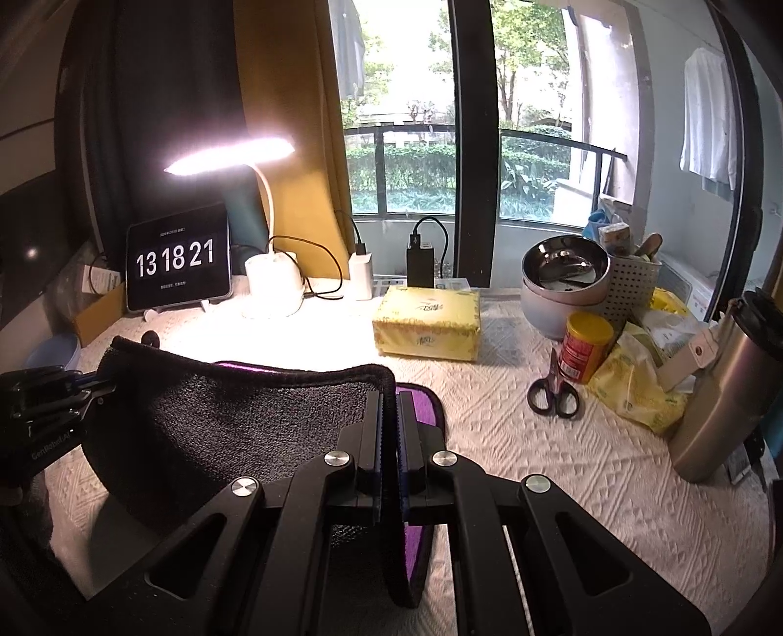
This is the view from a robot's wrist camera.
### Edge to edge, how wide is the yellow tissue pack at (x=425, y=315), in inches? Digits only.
4.7

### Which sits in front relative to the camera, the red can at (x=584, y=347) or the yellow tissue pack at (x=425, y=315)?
red can

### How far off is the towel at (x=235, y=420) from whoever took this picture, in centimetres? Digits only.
16.2

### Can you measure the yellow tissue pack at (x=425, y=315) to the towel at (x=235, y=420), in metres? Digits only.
0.231

